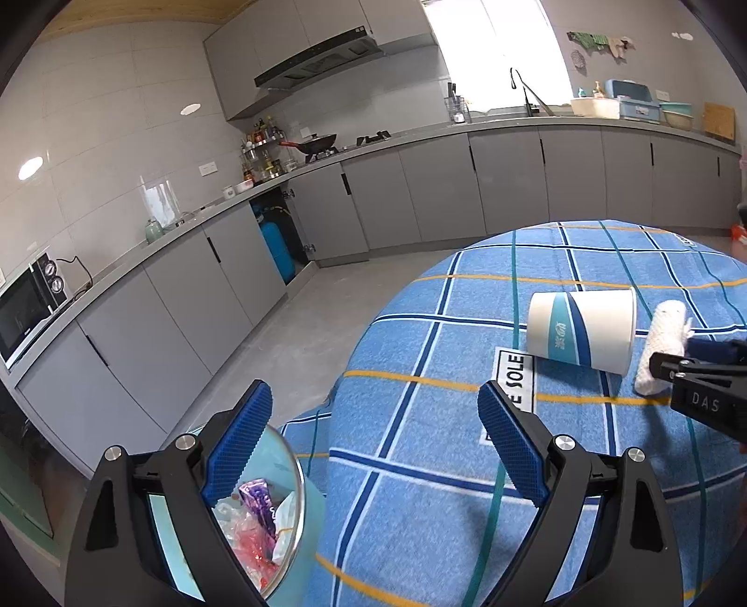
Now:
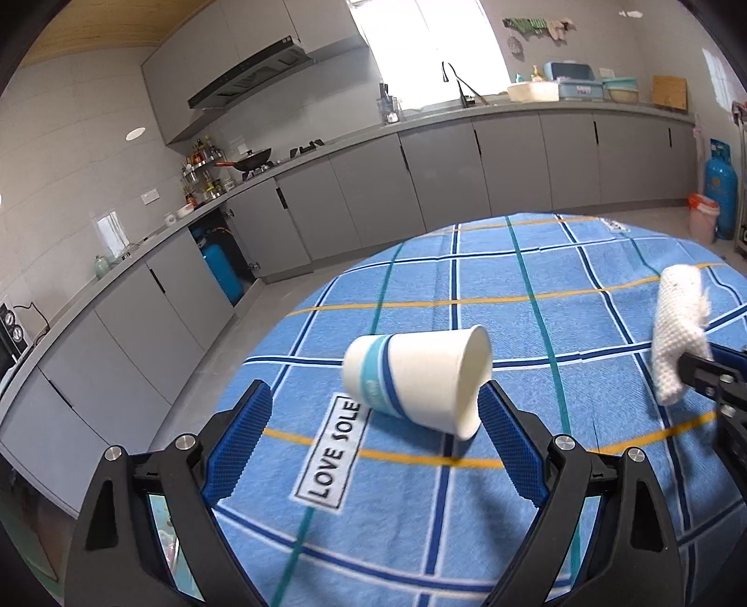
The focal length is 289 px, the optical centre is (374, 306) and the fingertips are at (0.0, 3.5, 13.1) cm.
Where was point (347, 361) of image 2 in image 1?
[533, 312]
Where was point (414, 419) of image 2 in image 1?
[593, 365]
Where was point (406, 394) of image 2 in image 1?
[593, 338]
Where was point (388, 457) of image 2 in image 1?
[561, 399]
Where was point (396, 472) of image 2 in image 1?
[571, 411]
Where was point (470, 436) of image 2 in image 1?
[623, 380]
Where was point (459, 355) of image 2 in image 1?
[630, 312]
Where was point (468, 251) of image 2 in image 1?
[578, 244]
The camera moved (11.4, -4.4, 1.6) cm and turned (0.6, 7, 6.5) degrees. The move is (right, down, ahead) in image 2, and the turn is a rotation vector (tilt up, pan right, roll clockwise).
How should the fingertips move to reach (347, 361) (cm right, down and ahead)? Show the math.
Match in image 1: (533, 312)
Lens distortion: too large to triangulate
Depth ≈ 19.4 cm
Right of the camera = (x - centre x) * depth / focal length = (347 - 374) * 19.4 / 289 = -1.8 cm
Down from the camera = (y - centre y) * depth / focal length = (361 - 306) * 19.4 / 289 = 3.7 cm
From the fingertips = (right, down, depth) - fingertips = (-1.8, 3.7, 19.4) - (0.0, 3.5, 13.1) = (-1.8, 0.2, 6.3) cm
If I closed now, would that point be between the fingertips? no
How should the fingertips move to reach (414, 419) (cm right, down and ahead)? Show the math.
Match in image 1: (593, 365)
Lens distortion: too large to triangulate
Depth ≈ 16.2 cm
Right of the camera ≈ 2.4 cm
Down from the camera ≈ 6.7 cm
From the fingertips = (right, down, depth) - fingertips = (2.4, 6.7, 16.2) - (0.0, 3.5, 13.1) = (2.4, 3.2, 3.1) cm
If I closed now, would that point be between the fingertips? no
